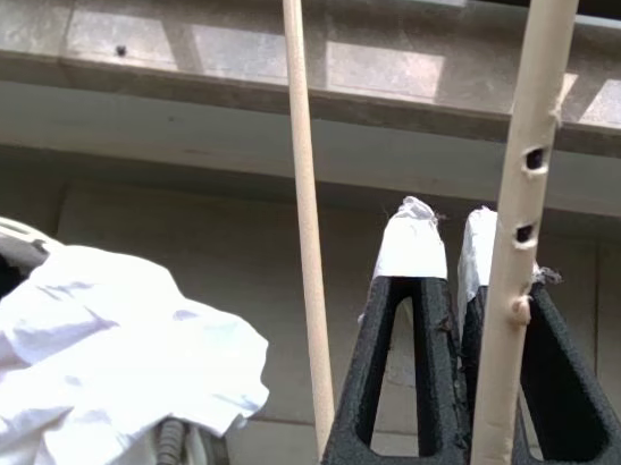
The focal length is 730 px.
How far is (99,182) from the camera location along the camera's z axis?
2.708ft

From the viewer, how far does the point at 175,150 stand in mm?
715

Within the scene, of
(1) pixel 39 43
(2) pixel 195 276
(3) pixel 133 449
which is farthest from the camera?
(2) pixel 195 276

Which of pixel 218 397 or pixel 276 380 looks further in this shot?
pixel 276 380

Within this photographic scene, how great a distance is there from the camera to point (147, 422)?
38.9cm

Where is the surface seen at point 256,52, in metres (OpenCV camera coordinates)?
(-0.039, -0.134, 0.567)

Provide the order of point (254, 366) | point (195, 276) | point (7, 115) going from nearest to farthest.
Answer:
1. point (254, 366)
2. point (7, 115)
3. point (195, 276)

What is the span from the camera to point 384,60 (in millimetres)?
562

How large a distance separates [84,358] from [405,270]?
322 mm

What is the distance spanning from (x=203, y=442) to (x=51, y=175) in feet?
1.624

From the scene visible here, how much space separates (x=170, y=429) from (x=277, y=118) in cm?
29.0

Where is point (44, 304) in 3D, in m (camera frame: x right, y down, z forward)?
(-0.145, 0.040, 0.425)

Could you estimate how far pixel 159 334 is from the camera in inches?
16.27

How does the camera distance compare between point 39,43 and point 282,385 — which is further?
point 282,385

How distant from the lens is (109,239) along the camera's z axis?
2.673 feet

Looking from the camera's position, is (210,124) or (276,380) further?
(276,380)

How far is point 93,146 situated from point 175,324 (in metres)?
0.370

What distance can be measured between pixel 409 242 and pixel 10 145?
2.297ft

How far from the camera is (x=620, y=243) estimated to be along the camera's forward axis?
776 mm

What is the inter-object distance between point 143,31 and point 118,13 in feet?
0.079

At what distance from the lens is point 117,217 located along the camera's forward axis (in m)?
0.817

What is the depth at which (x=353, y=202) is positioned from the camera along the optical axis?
0.775m

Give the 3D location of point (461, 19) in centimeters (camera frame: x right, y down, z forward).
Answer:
(11.7, -16.4, 56.7)
